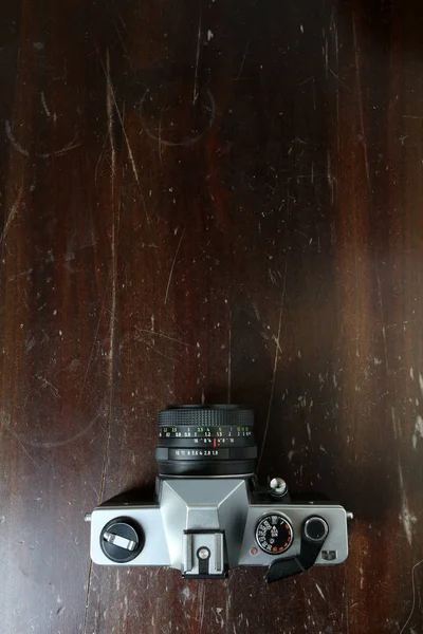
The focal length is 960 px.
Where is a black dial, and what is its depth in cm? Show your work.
Position in the image: (274, 534)
Edge pixels: (271, 514), (277, 554)
Size in the image = sqrt((277 - 271)^2 + (554 - 514)^2) = 40 px
Real size: about 2.3 cm
Depth = focal length * real size / size in the image = 960 * 2.3 / 40 = 55.2 cm
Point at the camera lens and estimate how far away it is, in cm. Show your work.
Position in the image: (206, 441)
Edge pixels: (159, 441), (254, 440)
Size in the image = sqrt((254 - 159)^2 + (441 - 440)^2) = 95 px
Real size: about 5.6 cm
Depth = focal length * real size / size in the image = 960 * 5.6 / 95 = 56.6 cm
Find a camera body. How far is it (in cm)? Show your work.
Position in the image: (217, 507)
Edge pixels: (94, 509), (346, 526)
Size in the image = sqrt((346 - 94)^2 + (526 - 509)^2) = 253 px
Real size: about 14.6 cm
Depth = focal length * real size / size in the image = 960 * 14.6 / 253 = 55.4 cm
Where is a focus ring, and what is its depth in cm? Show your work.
Position in the image: (205, 416)
Edge pixels: (159, 416), (253, 416)
Size in the image = 253 - 159 = 94 px
Real size: about 5.5 cm
Depth = focal length * real size / size in the image = 960 * 5.5 / 94 = 56.2 cm
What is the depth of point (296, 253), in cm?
64.7
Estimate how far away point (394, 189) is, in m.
0.65
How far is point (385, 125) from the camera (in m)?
0.66
